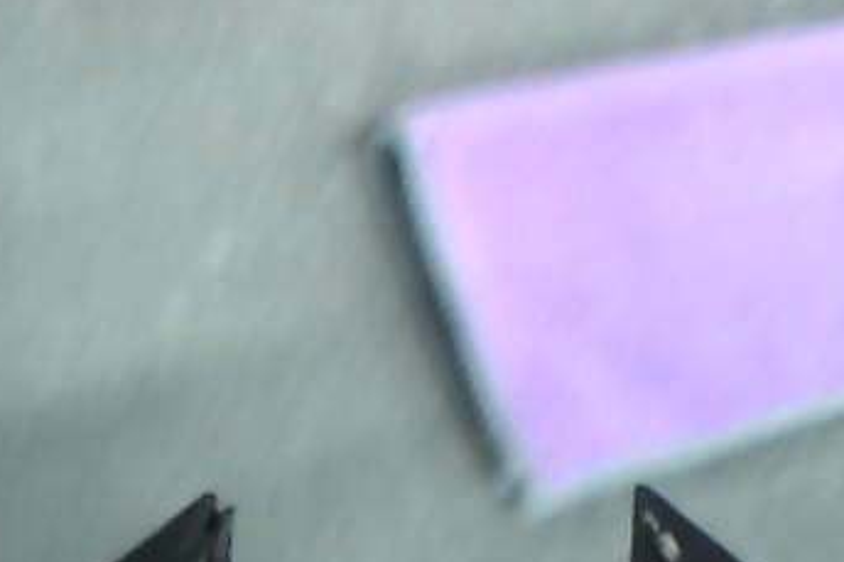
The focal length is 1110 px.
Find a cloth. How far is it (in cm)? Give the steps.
Location: (751, 239)
Edge pixels: (692, 50), (815, 418)
Size in the image = sqrt((815 - 692)^2 + (418 - 50)^2) = 388 px
True size ≈ 12.6 cm
Distance from the camera = focal length * true size / size in the image = 1110 * 12.6 / 388 = 36.0 cm
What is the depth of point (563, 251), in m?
0.33
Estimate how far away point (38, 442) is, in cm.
29.0
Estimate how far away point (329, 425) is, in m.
0.31
